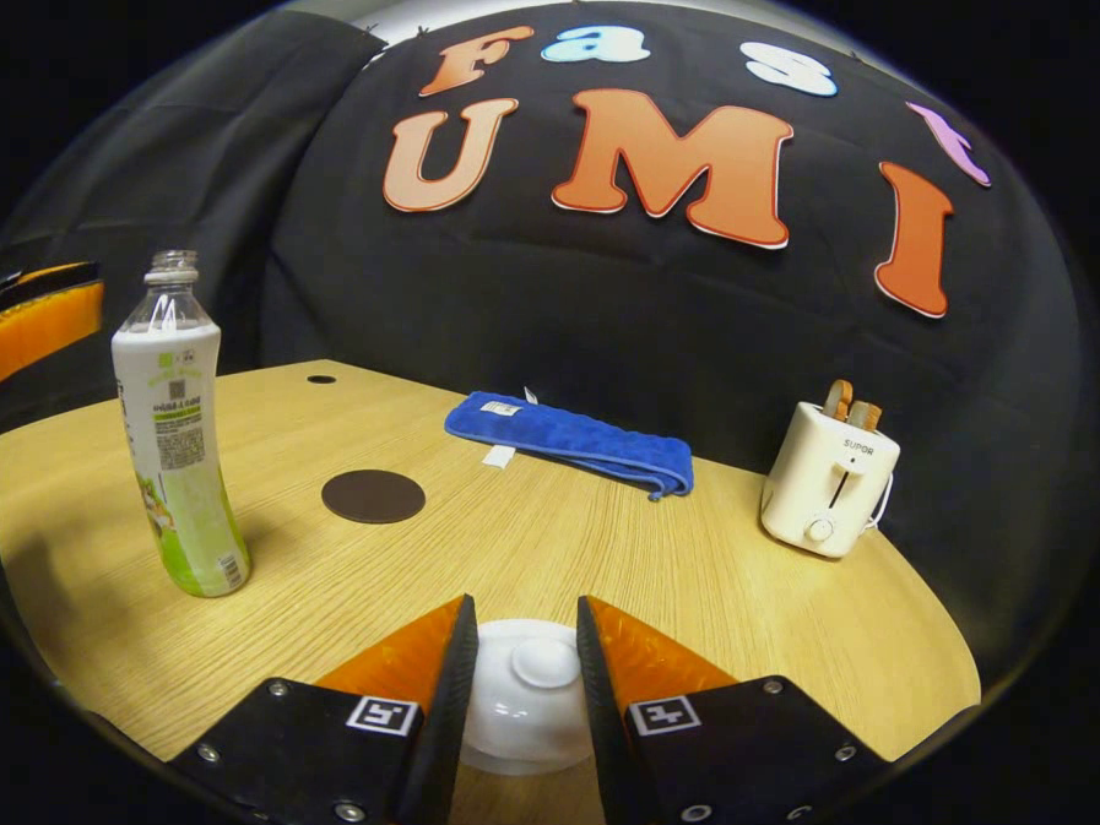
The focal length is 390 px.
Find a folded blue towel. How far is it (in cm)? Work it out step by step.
Location: (575, 440)
Endpoints: (449, 414), (693, 476)
Span in the image = √((693 - 449)² + (476 - 414)²) = 252 px
True span ≈ 32.1 cm
Depth = focal length × true span / span in the image = 390 × 32.1 / 252 = 49.7 cm
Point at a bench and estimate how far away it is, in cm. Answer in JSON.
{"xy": [520, 544], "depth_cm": 28.9}
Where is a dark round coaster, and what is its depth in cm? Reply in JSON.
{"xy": [373, 497], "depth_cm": 31.3}
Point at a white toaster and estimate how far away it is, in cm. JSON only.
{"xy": [829, 477], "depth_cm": 28.3}
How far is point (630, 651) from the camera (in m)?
0.101
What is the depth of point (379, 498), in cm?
31.3
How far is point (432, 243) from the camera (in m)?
0.578
